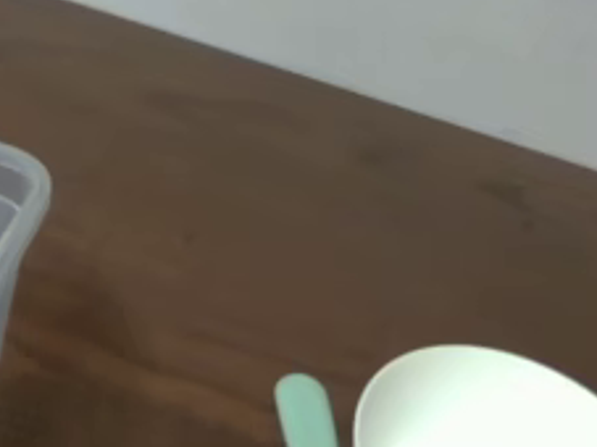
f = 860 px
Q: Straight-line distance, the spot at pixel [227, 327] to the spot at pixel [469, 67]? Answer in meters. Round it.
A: 0.29 meters
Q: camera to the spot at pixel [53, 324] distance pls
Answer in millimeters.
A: 351 millimeters
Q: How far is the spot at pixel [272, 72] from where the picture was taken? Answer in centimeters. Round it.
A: 60 centimeters
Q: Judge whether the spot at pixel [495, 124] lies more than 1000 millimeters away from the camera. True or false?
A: False
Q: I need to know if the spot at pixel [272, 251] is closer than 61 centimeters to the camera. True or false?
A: True
